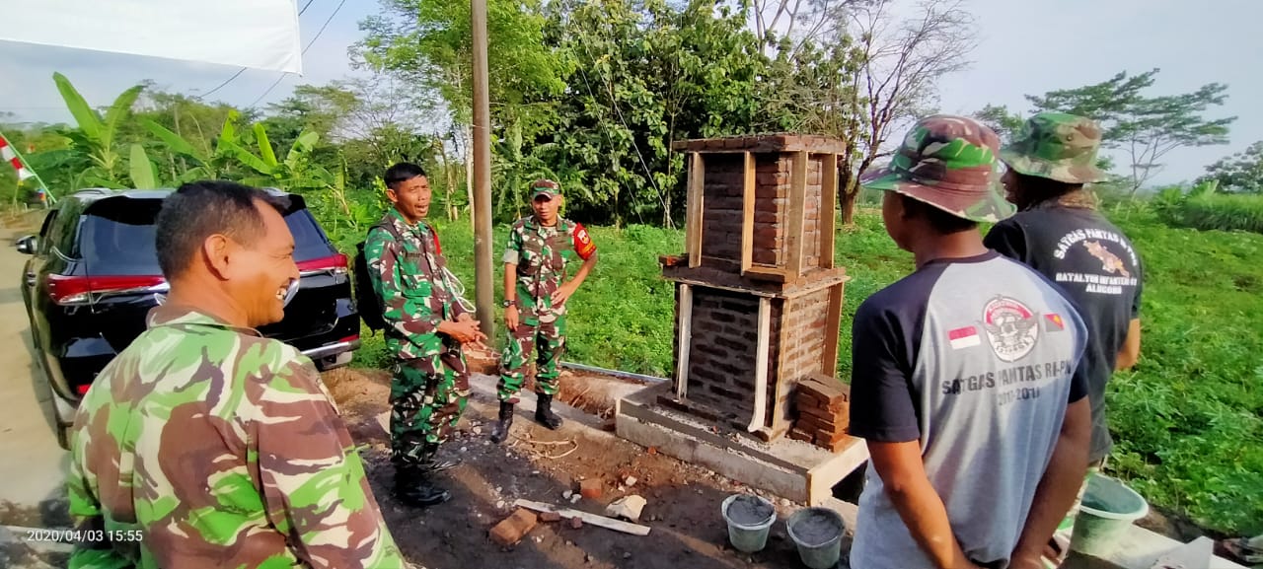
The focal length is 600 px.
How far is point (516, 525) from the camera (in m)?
3.186
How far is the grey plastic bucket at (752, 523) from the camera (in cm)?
301.8
